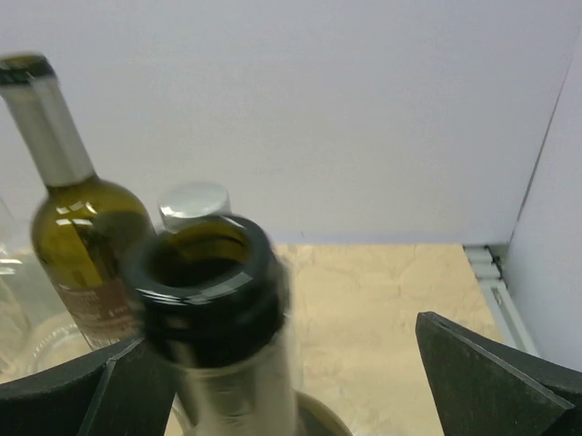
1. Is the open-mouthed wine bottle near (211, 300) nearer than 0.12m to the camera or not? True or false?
True
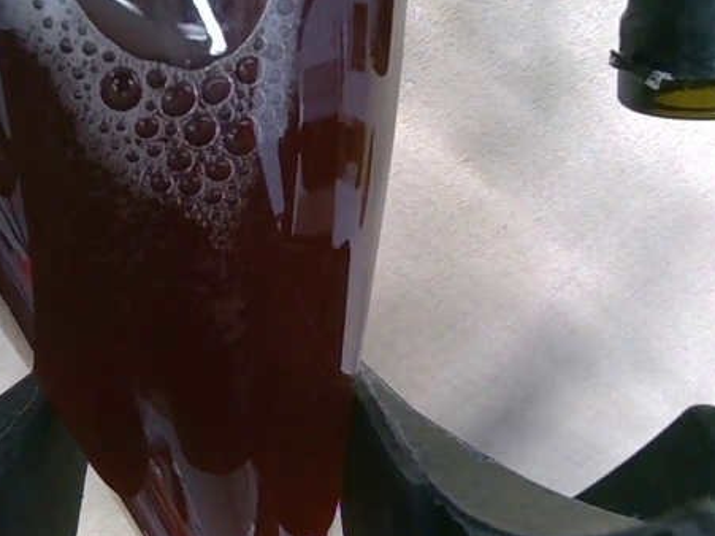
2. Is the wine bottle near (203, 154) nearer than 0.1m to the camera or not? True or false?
True
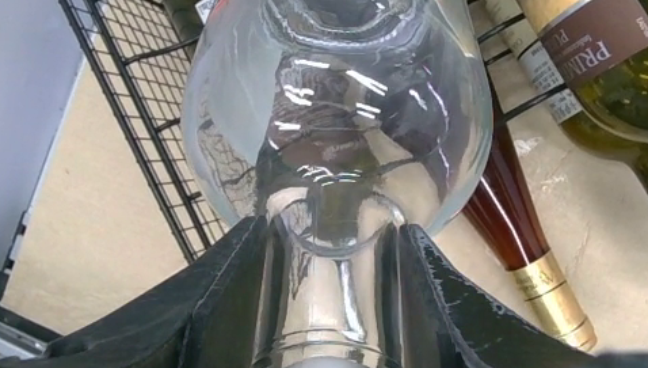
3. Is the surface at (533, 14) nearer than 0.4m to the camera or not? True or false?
True
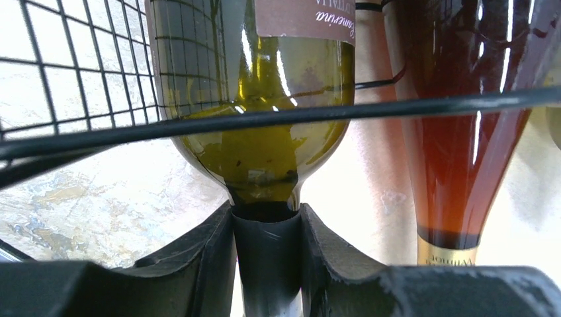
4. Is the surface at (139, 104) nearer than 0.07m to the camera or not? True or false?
False
